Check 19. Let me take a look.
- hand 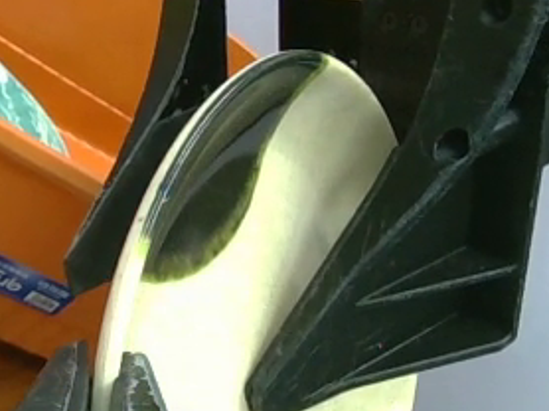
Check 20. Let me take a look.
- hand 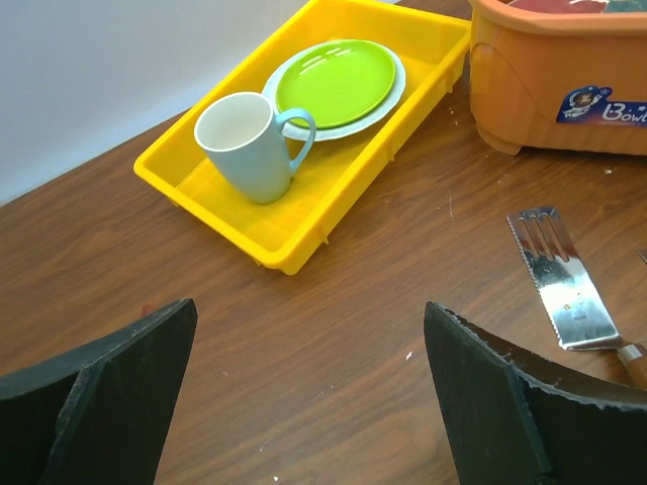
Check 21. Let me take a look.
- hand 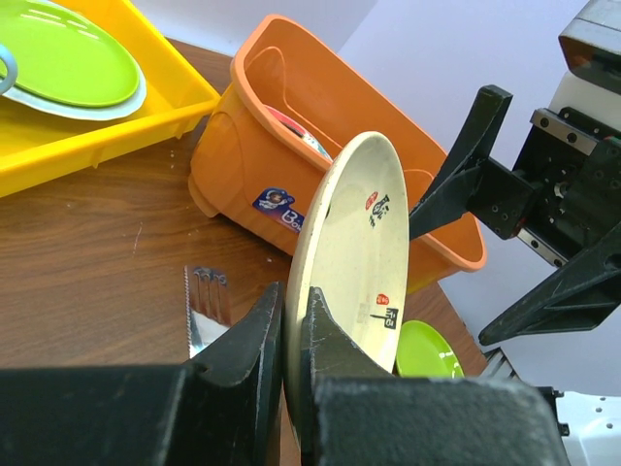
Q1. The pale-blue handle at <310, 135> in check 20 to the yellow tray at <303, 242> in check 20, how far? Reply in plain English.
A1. Roughly 11.9 centimeters.

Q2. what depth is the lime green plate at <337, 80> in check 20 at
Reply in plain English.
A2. Roughly 48.4 centimeters from the viewpoint.

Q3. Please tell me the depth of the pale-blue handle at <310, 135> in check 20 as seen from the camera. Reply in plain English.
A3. It's roughly 41.3 centimeters from the lens.

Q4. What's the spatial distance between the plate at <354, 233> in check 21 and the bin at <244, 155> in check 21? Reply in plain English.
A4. Roughly 20.8 centimeters.

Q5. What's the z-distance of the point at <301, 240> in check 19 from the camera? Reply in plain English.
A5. Its depth is about 20.6 centimeters.

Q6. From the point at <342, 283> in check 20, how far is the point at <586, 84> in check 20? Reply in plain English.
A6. Just about 26.9 centimeters.

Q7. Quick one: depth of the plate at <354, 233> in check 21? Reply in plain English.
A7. About 20.5 centimeters from the camera.

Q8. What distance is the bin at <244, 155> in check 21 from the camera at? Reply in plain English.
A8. Its depth is about 37.4 centimeters.

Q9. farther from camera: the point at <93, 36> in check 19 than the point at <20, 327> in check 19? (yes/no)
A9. Yes

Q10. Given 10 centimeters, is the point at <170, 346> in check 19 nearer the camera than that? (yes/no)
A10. No

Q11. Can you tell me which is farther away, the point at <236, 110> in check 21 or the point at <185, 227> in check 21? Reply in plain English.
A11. The point at <185, 227> in check 21 is further.

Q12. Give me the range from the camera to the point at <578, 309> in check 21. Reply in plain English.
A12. Around 22.7 centimeters.

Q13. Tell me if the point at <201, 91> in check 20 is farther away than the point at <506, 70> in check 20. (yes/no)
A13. Yes

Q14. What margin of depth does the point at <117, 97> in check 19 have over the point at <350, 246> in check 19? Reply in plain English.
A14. 43.0 centimeters.

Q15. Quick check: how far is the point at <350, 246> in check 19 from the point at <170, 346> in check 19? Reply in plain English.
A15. It comes to 5.5 centimeters.

